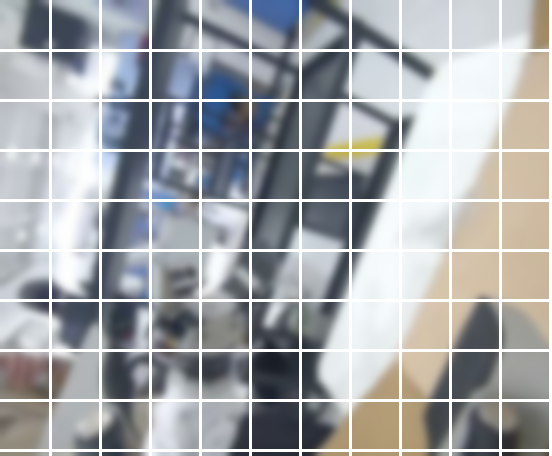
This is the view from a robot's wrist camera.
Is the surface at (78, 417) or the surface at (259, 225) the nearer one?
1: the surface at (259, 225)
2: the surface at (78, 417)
2

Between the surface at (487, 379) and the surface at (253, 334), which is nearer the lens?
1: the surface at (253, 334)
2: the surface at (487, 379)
2

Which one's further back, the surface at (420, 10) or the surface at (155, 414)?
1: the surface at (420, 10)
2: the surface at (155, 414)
1

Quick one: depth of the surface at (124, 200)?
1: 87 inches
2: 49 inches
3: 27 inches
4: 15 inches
3

